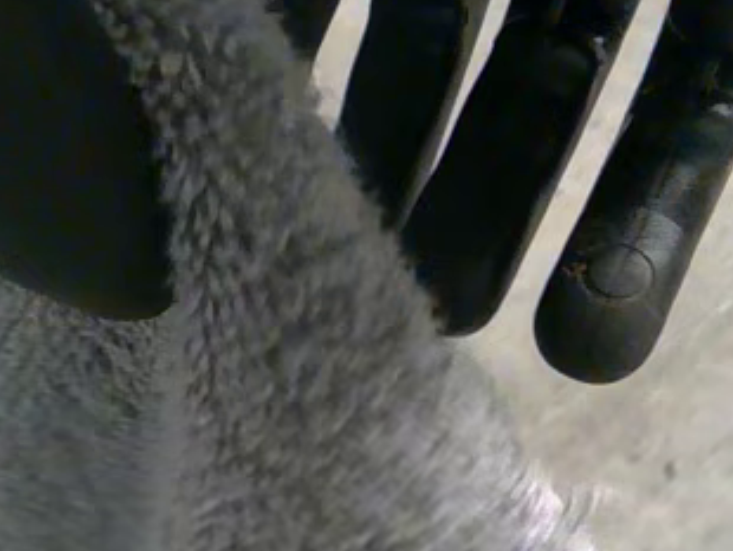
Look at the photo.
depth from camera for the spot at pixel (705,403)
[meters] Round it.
around 0.60 m
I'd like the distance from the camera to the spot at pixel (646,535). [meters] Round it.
around 0.58 m
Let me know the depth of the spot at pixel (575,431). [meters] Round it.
around 0.62 m
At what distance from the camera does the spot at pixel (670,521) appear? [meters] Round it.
around 0.58 m
